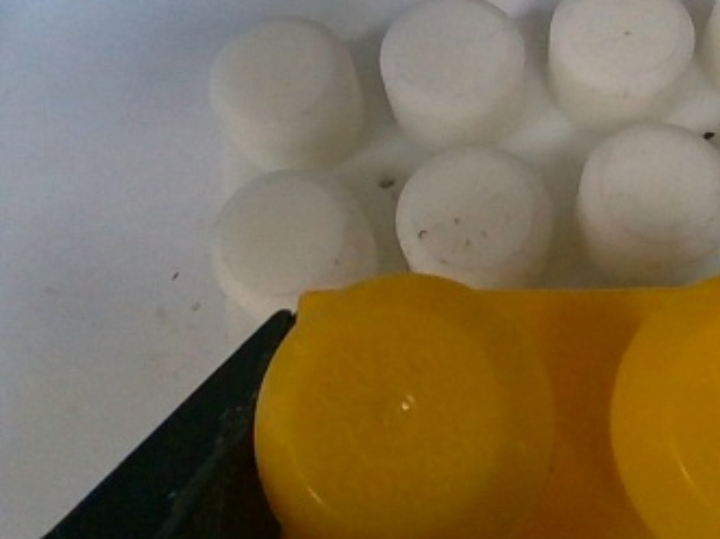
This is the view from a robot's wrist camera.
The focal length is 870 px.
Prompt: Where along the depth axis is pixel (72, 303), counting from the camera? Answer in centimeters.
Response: 17.5

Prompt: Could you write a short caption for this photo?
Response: A close-up of a yellow studded block in front of white studs on a pale surface.

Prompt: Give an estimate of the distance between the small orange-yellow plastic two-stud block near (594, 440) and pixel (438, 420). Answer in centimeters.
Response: 2.0

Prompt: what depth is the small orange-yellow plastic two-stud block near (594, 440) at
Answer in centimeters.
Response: 8.2

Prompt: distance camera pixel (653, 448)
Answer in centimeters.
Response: 6.9

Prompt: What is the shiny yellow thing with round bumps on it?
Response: A plastic toy building block

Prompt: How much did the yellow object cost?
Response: I can't tell its price from a photo.

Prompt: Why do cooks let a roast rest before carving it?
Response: Resting helps the meat hold on to its juices when it is cut.

